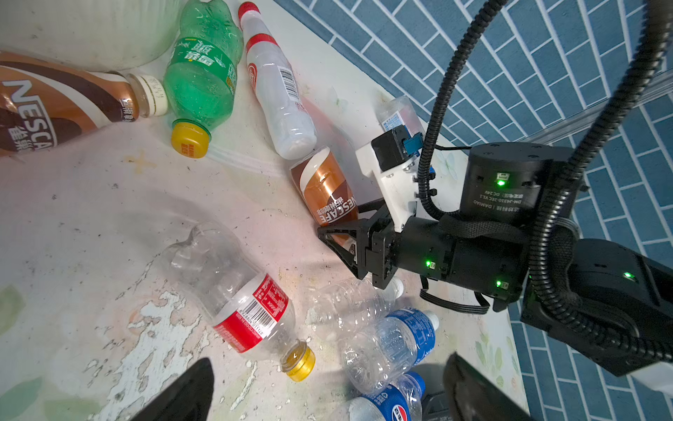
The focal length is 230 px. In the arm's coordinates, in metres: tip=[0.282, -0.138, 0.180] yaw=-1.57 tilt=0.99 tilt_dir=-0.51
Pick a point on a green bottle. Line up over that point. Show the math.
Green bottle: at (201, 73)
Spot straight below the gripper: (230, 345)
Offset right in the picture ≈ -0.060 m
Offset up in the picture ≈ 0.217 m
Picture right, in the arm's axes = (cos(yaw), sin(yaw)) = (cos(-1.57), sin(-1.57)) = (0.001, -1.000)
Picture up, in the arm's axes = (-sin(yaw), cos(yaw)) = (1.000, 0.001)
Move = offset right × picture right + offset up × picture up = -0.060 × (0.001, -1.000) + 0.217 × (1.000, 0.001) = (0.217, 0.060) m
Goal = tip + move = (0.282, -0.138) + (0.217, 0.060) = (0.499, -0.078) m
Distance to move = √(0.217² + 0.060²) = 0.225 m
Lined up before the move (within 0.02 m)? 0.225 ≥ 0.02, so no
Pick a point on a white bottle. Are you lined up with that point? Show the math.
White bottle: at (277, 91)
Spot straight below the gripper: (230, 345)
Offset right in the picture ≈ 0.016 m
Offset up in the picture ≈ 0.256 m
Picture right, in the arm's axes = (cos(yaw), sin(yaw)) = (cos(-1.57), sin(-1.57)) = (0.001, -1.000)
Picture up, in the arm's axes = (-sin(yaw), cos(yaw)) = (1.000, 0.001)
Move = offset right × picture right + offset up × picture up = 0.016 × (0.001, -1.000) + 0.256 × (1.000, 0.001) = (0.256, -0.016) m
Goal = tip + move = (0.282, -0.138) + (0.256, -0.016) = (0.538, -0.154) m
Distance to move = √(0.256² + (-0.016)²) = 0.256 m
Lined up (within 0.02 m)? 0.256 ≥ 0.02, so no
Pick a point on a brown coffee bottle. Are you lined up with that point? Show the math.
Brown coffee bottle: at (324, 190)
Spot straight below the gripper: (230, 345)
Offset right in the picture ≈ 0.077 m
Offset up in the picture ≈ 0.147 m
Picture right, in the arm's axes = (cos(yaw), sin(yaw)) = (cos(-1.57), sin(-1.57)) = (0.001, -1.000)
Picture up, in the arm's axes = (-sin(yaw), cos(yaw)) = (1.000, 0.001)
Move = offset right × picture right + offset up × picture up = 0.077 × (0.001, -1.000) + 0.147 × (1.000, 0.001) = (0.147, -0.077) m
Goal = tip + move = (0.282, -0.138) + (0.147, -0.077) = (0.429, -0.215) m
Distance to move = √(0.147² + (-0.077)²) = 0.166 m
Lined up (within 0.02 m)? 0.166 ≥ 0.02, so no
